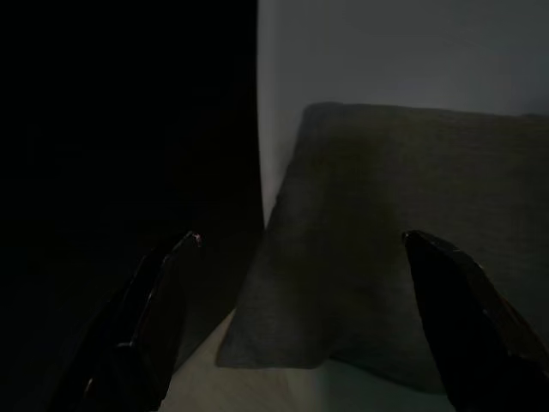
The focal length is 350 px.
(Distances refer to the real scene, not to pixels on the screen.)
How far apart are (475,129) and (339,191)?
0.396 feet

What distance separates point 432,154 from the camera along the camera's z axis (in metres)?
0.273

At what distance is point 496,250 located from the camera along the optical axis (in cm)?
23.2

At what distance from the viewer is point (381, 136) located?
301 mm

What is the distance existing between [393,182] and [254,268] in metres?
0.132

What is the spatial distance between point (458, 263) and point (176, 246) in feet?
0.231

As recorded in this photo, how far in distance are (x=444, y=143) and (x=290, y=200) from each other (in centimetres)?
13.3

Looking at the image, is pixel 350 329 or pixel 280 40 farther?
pixel 280 40

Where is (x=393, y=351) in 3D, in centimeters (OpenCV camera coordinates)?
(8.4, 10.5, 25.2)

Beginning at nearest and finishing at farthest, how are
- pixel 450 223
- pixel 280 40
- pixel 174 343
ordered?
pixel 174 343 < pixel 450 223 < pixel 280 40

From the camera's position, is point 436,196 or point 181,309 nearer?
point 181,309

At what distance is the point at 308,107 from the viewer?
37.7 cm

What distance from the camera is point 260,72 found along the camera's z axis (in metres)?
0.354

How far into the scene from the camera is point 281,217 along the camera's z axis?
307 mm

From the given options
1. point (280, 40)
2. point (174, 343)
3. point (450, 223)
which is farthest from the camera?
point (280, 40)

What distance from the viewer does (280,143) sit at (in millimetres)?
400

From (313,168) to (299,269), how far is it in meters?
0.092

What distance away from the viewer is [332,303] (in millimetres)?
265

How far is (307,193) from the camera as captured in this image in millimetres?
304

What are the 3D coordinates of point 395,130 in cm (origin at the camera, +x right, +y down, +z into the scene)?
(10.2, -6.4, 30.0)

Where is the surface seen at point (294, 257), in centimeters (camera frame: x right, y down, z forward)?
(1.5, 4.1, 28.3)

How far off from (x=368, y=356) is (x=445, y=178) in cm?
14.4
